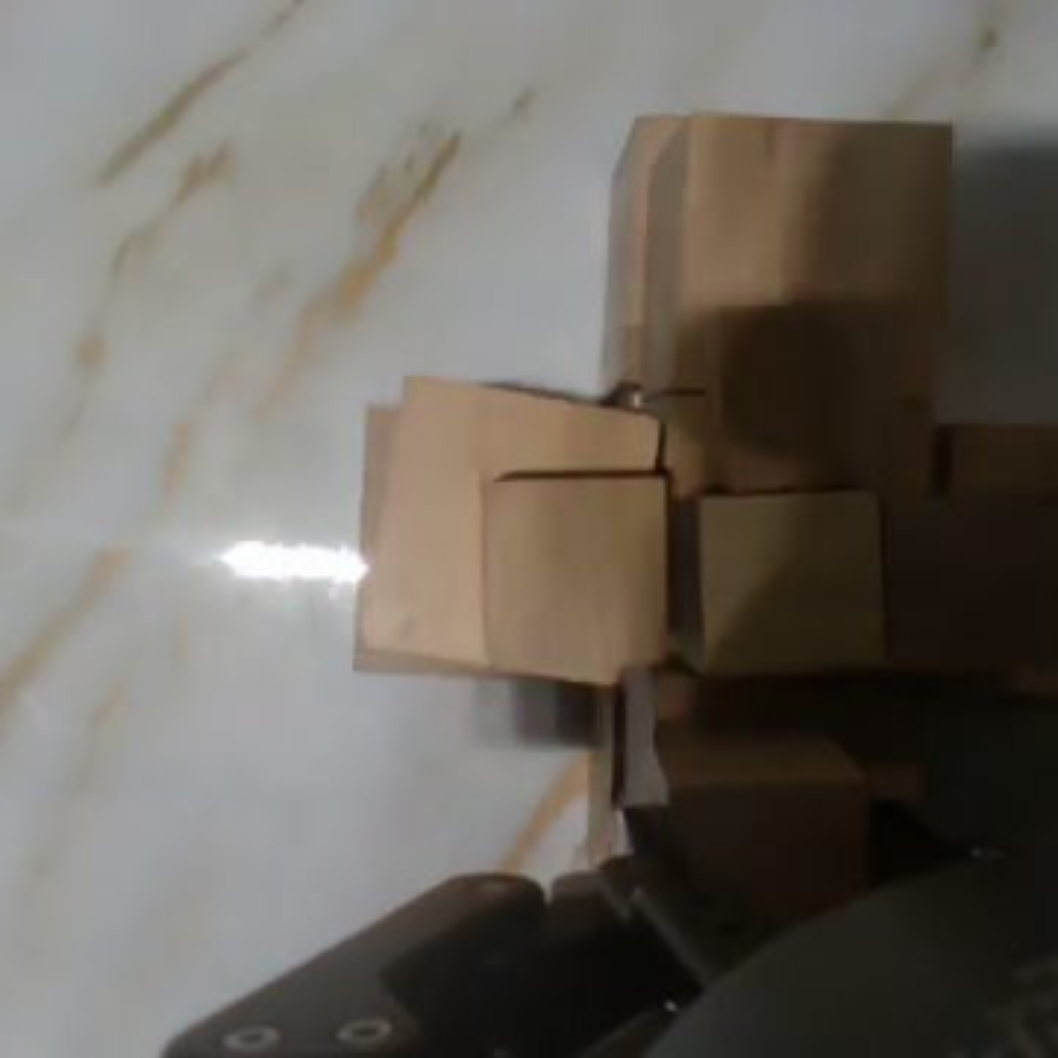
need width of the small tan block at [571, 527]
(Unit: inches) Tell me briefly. Around 1.3 inches across.
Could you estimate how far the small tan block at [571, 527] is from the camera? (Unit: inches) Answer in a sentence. That's 9.2 inches.
